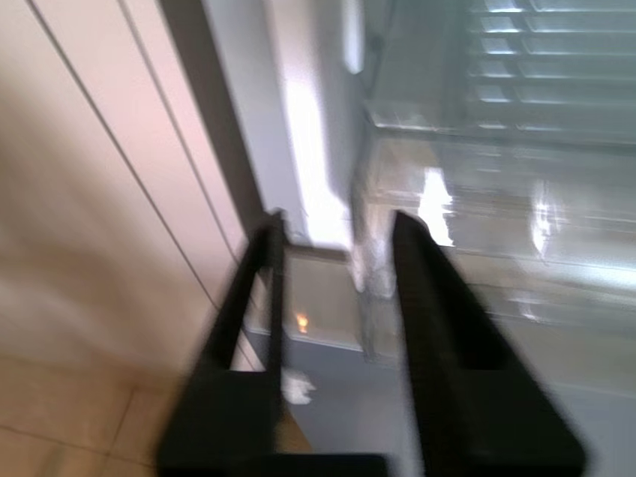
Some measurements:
Give me the range from the camera to the point at [223, 119]. Answer in mm. -> 308 millimetres.
Checking: how far is the point at [315, 321] from the point at [223, 119] (mm)? -> 142 millimetres.
How far into the scene is the point at [280, 88], counting from the camera (mm)? -> 238 millimetres.
Which is the far one, the point at [633, 353] or the point at [163, 22]? -> The point at [633, 353].
